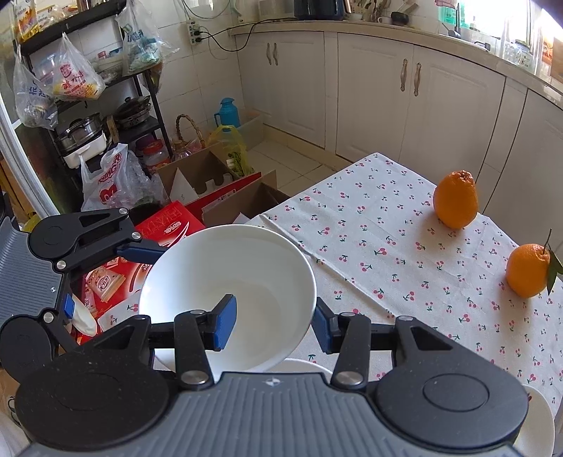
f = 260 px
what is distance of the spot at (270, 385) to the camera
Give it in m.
From the look of it, the spot at (270, 385) is 0.053 meters from the camera.
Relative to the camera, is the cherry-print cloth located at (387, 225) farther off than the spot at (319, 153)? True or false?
False
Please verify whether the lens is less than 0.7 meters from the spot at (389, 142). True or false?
False
